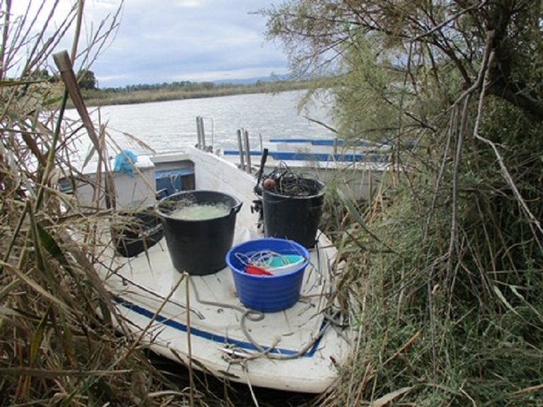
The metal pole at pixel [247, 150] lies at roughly 165.3 inches from the camera.
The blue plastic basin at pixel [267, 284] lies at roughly 95.9 inches from the camera.
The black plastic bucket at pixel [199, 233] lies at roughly 108.8 inches from the camera.
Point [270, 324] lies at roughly 96.1 inches from the camera.
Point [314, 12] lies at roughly 86.4 inches from the camera.
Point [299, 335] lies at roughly 93.2 inches from the camera.
